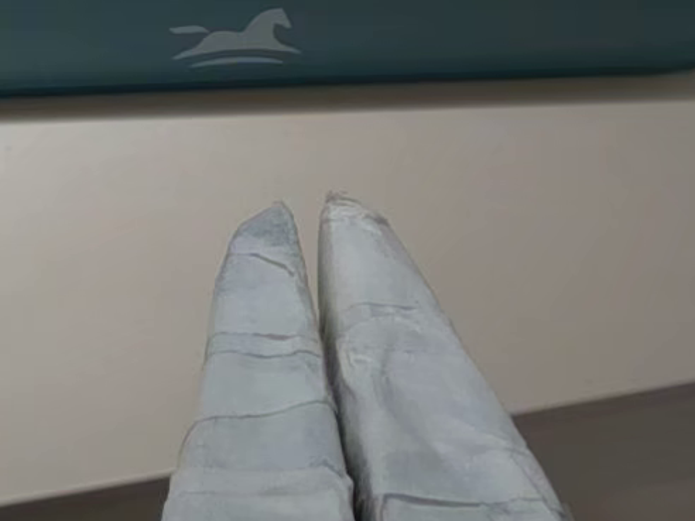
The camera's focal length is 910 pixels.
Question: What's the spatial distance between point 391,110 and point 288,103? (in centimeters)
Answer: about 3.6 cm

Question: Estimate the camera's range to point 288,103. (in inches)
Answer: about 12.7 in

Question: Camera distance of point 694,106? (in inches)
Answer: about 13.0 in

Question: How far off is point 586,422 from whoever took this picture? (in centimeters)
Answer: about 25.8 cm

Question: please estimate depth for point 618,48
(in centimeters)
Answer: about 32.6 cm

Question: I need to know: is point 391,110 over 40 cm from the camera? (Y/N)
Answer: N

